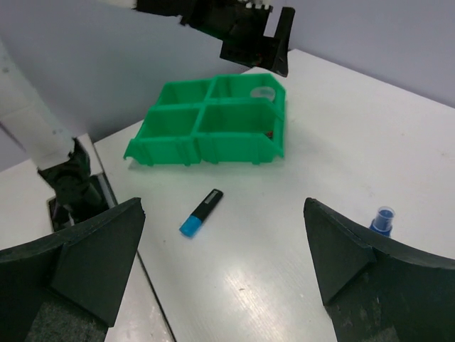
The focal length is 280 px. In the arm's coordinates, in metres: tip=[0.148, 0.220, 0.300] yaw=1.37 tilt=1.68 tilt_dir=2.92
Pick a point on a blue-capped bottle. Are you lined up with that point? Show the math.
Blue-capped bottle: pixel (382, 218)
Where the gripper would land if it went straight down: below the image
Error right in the image ≈ 0.141 m
Error up in the image ≈ 0.089 m
Image right, in the arm's axes = (cos(yaw), sin(yaw)) = (cos(1.37), sin(1.37)) = (0.199, 0.980)
Image up, in the arm's axes = (-sin(yaw), cos(yaw)) = (-0.980, 0.199)
Move = error right * image right + error up * image up = 0.141 * (0.199, 0.980) + 0.089 * (-0.980, 0.199) = (-0.059, 0.156) m
Goal = tip + move = (0.148, 0.220) + (-0.059, 0.156) = (0.089, 0.376) m
Length of the move = sqrt((-0.059)^2 + 0.156^2) = 0.167 m
Lined up (within 0.02 m)? 0.167 >= 0.02, so no
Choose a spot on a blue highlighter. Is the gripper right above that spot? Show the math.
Blue highlighter: pixel (200, 212)
Where the gripper would land if it went straight down: below the image
Error right in the image ≈ -0.104 m
Error up in the image ≈ 0.210 m
Image right, in the arm's axes = (cos(yaw), sin(yaw)) = (cos(1.37), sin(1.37)) = (0.199, 0.980)
Image up, in the arm's axes = (-sin(yaw), cos(yaw)) = (-0.980, 0.199)
Move = error right * image right + error up * image up = -0.104 * (0.199, 0.980) + 0.210 * (-0.980, 0.199) = (-0.226, -0.060) m
Goal = tip + move = (0.148, 0.220) + (-0.226, -0.060) = (-0.078, 0.160) m
Length of the move = sqrt((-0.226)^2 + (-0.060)^2) = 0.234 m
Lined up (within 0.02 m)? 0.234 >= 0.02, so no
